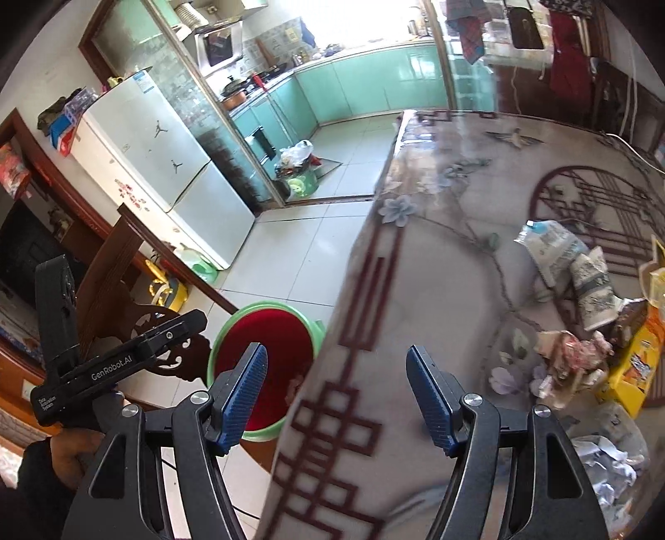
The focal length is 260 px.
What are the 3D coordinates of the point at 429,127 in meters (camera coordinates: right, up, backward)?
(0.215, 0.341, -0.466)

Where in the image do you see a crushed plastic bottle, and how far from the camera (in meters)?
[552,249], 0.209 meters

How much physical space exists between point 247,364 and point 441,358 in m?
0.204

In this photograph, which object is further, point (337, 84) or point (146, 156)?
point (337, 84)

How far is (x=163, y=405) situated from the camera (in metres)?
1.241

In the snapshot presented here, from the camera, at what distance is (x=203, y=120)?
4.199 feet

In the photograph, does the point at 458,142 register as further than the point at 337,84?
No

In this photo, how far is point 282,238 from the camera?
162.7 cm

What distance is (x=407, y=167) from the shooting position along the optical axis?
411 mm

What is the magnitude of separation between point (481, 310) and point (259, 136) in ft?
6.806

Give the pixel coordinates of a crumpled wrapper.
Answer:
[570,366]

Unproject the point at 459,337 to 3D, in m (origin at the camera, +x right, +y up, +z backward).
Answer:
(0.131, -0.058, -0.237)

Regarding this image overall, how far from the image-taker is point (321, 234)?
151.3 centimetres

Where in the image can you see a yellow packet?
(631, 366)

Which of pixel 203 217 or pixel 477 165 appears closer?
pixel 477 165

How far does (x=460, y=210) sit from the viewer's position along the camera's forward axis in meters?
0.321

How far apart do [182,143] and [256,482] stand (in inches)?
72.47

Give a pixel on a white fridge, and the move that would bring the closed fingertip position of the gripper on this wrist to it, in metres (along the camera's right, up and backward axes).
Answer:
(158, 165), offset (-0.967, 0.672, -0.939)

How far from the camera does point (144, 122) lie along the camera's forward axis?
35.79 inches

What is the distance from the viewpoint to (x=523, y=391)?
0.180 m

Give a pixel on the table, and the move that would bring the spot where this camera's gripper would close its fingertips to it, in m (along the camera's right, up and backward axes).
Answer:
(437, 290), offset (0.117, 0.025, -0.145)

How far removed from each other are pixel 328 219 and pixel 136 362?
151.5 centimetres
